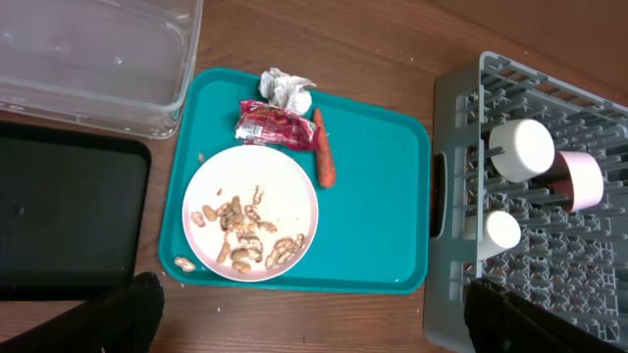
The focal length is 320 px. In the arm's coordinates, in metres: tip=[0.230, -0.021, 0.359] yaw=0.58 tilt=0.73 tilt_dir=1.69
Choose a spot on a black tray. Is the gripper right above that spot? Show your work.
Black tray: pixel (73, 173)
Where the gripper would land: (215, 248)
Offset right in the image ~ -0.175 m
Offset up in the image ~ 0.091 m
Image right, in the arm's axes = (cos(yaw), sin(yaw)) = (cos(0.58), sin(0.58)) = (0.836, 0.548)
Image up, in the arm's axes = (-sin(yaw), cos(yaw)) = (-0.548, 0.836)
Move = offset right * image right + offset up * image up = -0.175 * (0.836, 0.548) + 0.091 * (-0.548, 0.836) = (-0.196, -0.020) m
New position = tip + move = (0.230, -0.021) + (-0.196, -0.020) = (0.034, -0.041) m
Distance to move = sqrt((-0.196)**2 + (-0.020)**2) = 0.197 m
Lined up (within 0.02 m)? 0.197 >= 0.02, so no
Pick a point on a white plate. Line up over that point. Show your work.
White plate: pixel (245, 167)
Where the gripper would land: (215, 248)
Offset right in the image ~ 0.033 m
Offset up in the image ~ 0.113 m
Image right, in the arm's axes = (cos(yaw), sin(yaw)) = (cos(0.58), sin(0.58)) = (0.836, 0.548)
Image up, in the arm's axes = (-sin(yaw), cos(yaw)) = (-0.548, 0.836)
Move = offset right * image right + offset up * image up = 0.033 * (0.836, 0.548) + 0.113 * (-0.548, 0.836) = (-0.034, 0.113) m
New position = tip + move = (0.230, -0.021) + (-0.034, 0.113) = (0.196, 0.092) m
Distance to move = sqrt((-0.034)**2 + 0.113**2) = 0.118 m
Lined up before moving (within 0.02 m)? 0.118 >= 0.02, so no
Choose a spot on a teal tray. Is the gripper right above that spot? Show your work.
Teal tray: pixel (365, 258)
Where the gripper would land: (215, 248)
Offset right in the image ~ 0.231 m
Offset up in the image ~ -0.018 m
Image right, in the arm's axes = (cos(yaw), sin(yaw)) = (cos(0.58), sin(0.58)) = (0.836, 0.548)
Image up, in the arm's axes = (-sin(yaw), cos(yaw)) = (-0.548, 0.836)
Move = offset right * image right + offset up * image up = 0.231 * (0.836, 0.548) + (-0.018) * (-0.548, 0.836) = (0.203, 0.112) m
New position = tip + move = (0.230, -0.021) + (0.203, 0.112) = (0.433, 0.091) m
Distance to move = sqrt(0.203**2 + 0.112**2) = 0.232 m
Lined up (within 0.02 m)? 0.232 >= 0.02, so no
